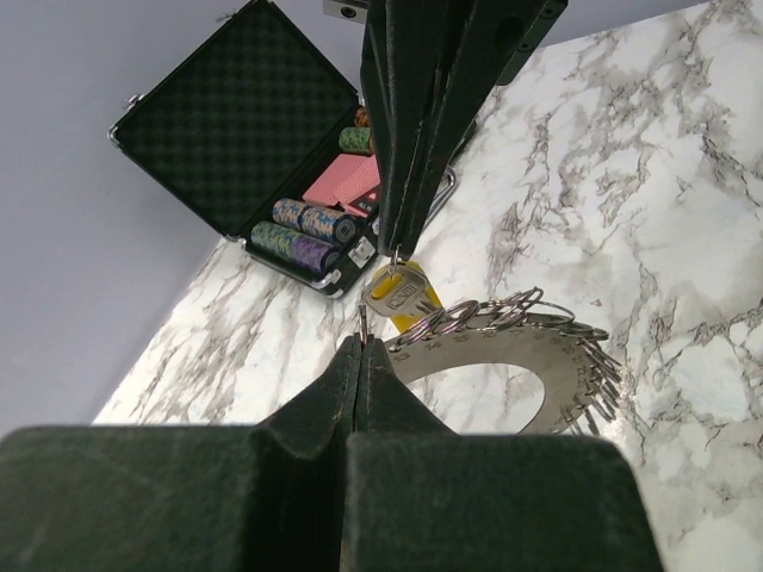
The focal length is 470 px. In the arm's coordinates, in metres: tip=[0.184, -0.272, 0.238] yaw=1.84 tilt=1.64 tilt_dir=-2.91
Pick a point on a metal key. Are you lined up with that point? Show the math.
Metal key: pixel (407, 298)
Going straight down, the gripper lands at: (551, 539)
Gap right in the image ≈ 0.006 m, ignoring height (the point only appears left of the landing spot because of the viewpoint)
Gap up in the image ≈ 0.035 m
Image right, in the arm's axes = (cos(yaw), sin(yaw)) = (cos(1.84), sin(1.84)) = (-0.266, 0.964)
Image up, in the arm's axes = (-sin(yaw), cos(yaw)) = (-0.964, -0.266)
Move = gap right × image right + gap up × image up = 0.006 × (-0.266, 0.964) + 0.035 × (-0.964, -0.266) = (-0.035, -0.004) m
New position = tip + move = (0.184, -0.272) + (-0.035, -0.004) = (0.149, -0.276) m
Length of the move = √((-0.035)² + (-0.004)²) = 0.035 m
Lined up (within 0.02 m)? 0.035 ≥ 0.02, so no
